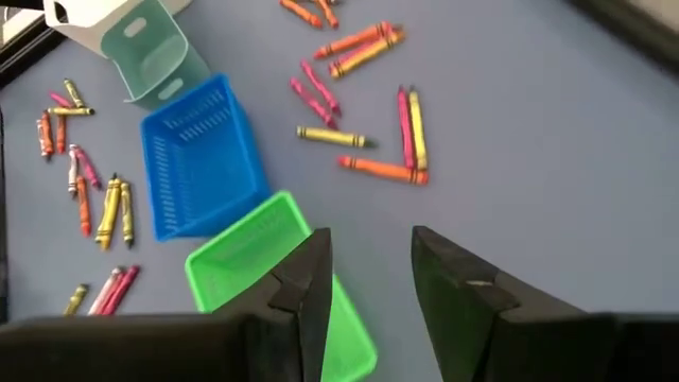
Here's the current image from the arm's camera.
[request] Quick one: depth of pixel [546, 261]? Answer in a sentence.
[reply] Along the camera's viewing axis, pixel [546, 261] is 26.0cm out.
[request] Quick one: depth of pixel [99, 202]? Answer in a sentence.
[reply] Along the camera's viewing axis, pixel [99, 202] is 43.9cm out.
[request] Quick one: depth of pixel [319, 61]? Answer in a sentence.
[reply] Along the camera's viewing axis, pixel [319, 61] is 39.7cm out.
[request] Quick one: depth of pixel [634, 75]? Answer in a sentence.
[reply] Along the camera's viewing axis, pixel [634, 75] is 28.2cm out.
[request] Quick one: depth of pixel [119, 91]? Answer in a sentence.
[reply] Along the camera's viewing axis, pixel [119, 91] is 50.2cm out.
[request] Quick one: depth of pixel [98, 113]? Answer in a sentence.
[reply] Along the camera's viewing axis, pixel [98, 113] is 50.1cm out.
